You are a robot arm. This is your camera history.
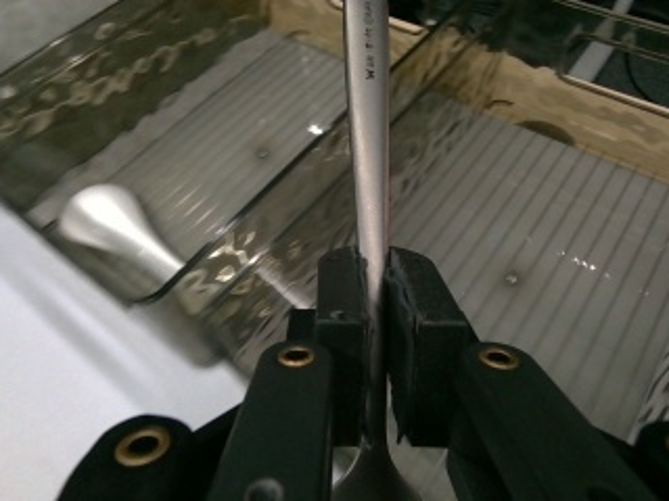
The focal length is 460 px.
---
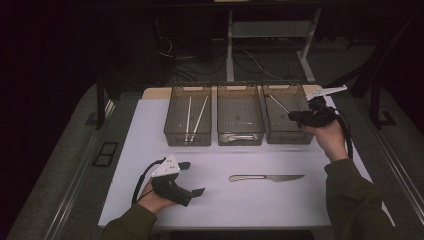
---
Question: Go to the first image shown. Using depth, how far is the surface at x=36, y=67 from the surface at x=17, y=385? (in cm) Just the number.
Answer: 17.2

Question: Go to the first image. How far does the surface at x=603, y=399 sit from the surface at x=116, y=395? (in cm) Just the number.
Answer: 22.7

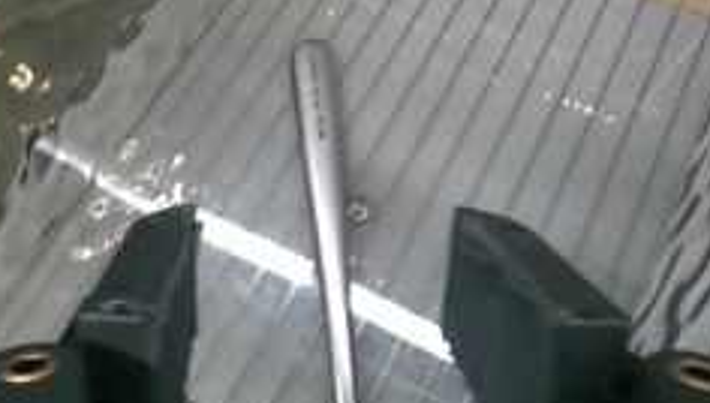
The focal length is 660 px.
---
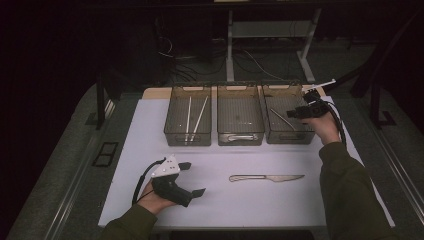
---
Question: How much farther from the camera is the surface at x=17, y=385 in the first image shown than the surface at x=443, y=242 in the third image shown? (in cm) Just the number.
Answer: 4.1

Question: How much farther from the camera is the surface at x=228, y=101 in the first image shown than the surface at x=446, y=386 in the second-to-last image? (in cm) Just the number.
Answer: 16.6

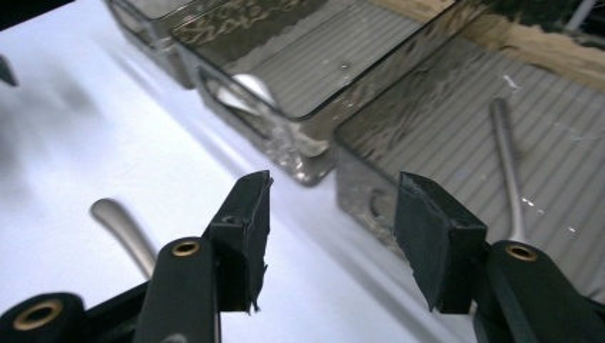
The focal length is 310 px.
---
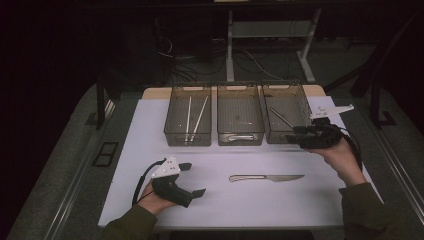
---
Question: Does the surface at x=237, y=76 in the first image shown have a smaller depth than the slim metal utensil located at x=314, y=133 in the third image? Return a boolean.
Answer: False

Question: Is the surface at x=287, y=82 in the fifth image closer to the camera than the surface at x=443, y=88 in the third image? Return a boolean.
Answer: False

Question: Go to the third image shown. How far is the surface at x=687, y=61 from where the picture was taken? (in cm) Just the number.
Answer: 21.1

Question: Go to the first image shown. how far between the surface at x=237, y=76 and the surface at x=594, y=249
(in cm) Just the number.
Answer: 27.2

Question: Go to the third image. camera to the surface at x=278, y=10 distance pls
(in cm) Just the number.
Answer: 21.6

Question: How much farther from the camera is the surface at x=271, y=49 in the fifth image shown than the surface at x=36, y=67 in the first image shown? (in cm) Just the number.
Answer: 9.2

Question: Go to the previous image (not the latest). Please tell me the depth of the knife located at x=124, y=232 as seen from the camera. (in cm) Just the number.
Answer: 22.9

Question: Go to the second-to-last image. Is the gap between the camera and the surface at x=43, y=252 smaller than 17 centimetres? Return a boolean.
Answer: False

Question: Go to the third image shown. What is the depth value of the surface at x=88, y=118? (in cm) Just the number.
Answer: 17.5

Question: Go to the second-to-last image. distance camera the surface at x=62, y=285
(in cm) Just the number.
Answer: 21.5

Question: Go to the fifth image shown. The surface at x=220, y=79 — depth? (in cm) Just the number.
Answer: 21.8

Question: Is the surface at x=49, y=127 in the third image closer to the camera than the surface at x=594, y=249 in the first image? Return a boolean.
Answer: True

